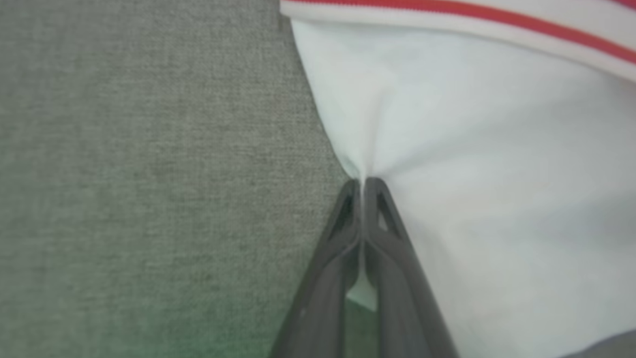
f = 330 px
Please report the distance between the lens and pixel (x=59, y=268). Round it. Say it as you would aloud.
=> nine centimetres
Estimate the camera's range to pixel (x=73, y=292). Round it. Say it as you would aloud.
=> nine centimetres
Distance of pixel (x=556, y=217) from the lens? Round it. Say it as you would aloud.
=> nine centimetres
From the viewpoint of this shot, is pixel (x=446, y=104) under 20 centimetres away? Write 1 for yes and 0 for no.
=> 1
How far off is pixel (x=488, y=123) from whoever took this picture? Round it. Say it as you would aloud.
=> ten centimetres
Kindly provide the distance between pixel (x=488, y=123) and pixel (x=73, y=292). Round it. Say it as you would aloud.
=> thirteen centimetres
